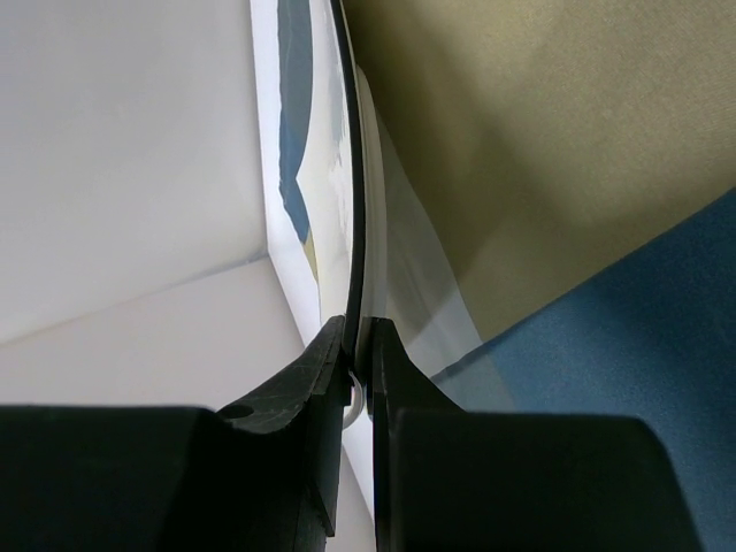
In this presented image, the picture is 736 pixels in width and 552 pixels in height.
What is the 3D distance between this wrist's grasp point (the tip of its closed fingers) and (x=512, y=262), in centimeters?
5.7

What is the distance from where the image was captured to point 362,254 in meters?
0.128

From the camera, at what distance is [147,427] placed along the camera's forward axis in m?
0.034

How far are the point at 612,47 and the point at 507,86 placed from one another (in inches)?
1.44

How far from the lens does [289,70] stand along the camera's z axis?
0.337 meters

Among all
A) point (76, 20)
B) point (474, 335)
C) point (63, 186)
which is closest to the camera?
point (474, 335)

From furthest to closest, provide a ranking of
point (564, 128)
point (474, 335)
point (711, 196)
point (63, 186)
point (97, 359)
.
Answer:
point (97, 359)
point (63, 186)
point (474, 335)
point (564, 128)
point (711, 196)

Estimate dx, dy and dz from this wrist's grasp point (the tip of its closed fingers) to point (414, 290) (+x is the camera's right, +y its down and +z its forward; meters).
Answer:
(0.025, -0.010, 0.094)

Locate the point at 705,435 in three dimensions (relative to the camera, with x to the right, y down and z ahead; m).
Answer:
(0.075, 0.037, 0.102)

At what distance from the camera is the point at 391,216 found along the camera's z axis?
0.795 ft

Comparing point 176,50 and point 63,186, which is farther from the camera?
point 63,186

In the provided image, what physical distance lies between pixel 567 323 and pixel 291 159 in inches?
13.40

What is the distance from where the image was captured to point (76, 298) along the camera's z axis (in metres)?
0.723

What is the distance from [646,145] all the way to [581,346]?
0.202ft

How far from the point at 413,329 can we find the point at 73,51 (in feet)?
1.277

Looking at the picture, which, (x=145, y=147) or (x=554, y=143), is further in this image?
(x=145, y=147)

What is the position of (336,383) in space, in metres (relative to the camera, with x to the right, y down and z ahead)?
(-0.010, 0.027, 0.112)

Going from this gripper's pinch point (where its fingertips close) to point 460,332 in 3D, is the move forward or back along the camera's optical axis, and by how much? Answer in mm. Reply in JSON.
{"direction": "forward", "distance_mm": 55}

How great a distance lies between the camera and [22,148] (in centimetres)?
45.1

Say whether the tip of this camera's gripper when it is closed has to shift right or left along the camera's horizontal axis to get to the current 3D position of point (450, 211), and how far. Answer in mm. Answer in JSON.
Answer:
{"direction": "right", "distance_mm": 35}

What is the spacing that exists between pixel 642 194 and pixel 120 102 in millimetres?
505

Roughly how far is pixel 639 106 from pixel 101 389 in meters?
0.865

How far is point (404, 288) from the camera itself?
0.257m

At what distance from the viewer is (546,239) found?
0.136 m

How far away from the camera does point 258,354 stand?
814mm

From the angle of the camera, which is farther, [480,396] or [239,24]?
[239,24]

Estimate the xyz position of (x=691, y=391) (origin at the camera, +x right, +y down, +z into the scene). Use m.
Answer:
(0.072, 0.027, 0.102)
